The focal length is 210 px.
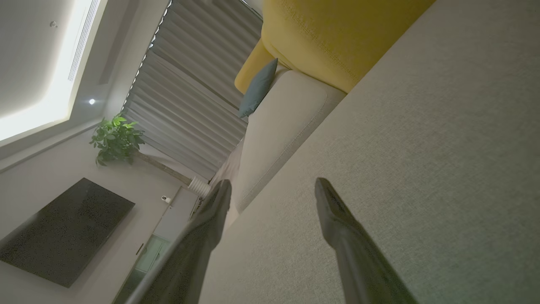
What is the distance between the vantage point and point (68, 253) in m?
1.98

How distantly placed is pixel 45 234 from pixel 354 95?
296.7cm

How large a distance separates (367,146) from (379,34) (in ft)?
1.18

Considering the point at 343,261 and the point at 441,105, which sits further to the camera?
the point at 441,105

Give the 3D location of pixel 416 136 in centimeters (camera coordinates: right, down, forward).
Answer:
(15.3, -3.4, 21.4)

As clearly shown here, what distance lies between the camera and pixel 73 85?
2604mm

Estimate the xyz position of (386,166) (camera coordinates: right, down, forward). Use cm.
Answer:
(12.7, -0.2, 22.6)

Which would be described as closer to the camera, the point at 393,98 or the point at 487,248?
the point at 487,248

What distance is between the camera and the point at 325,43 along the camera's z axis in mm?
490

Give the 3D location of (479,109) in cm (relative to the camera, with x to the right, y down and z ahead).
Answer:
(18.4, -5.2, 17.4)

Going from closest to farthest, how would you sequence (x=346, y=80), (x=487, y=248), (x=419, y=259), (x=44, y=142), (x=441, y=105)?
(x=487, y=248), (x=419, y=259), (x=441, y=105), (x=346, y=80), (x=44, y=142)

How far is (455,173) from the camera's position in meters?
0.17

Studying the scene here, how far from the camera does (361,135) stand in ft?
0.95

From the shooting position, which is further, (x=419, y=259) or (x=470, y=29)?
(x=470, y=29)

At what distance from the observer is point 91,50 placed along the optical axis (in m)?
2.68

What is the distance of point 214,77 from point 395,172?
153.42 inches

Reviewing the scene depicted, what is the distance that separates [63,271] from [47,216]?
65.1 centimetres

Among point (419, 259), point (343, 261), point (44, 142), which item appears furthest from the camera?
point (44, 142)

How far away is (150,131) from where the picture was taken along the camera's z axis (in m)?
4.00

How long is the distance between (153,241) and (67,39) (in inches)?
98.11

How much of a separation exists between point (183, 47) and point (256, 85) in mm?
2440

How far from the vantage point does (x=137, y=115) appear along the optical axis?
3.84 m

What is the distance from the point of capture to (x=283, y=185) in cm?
41.4
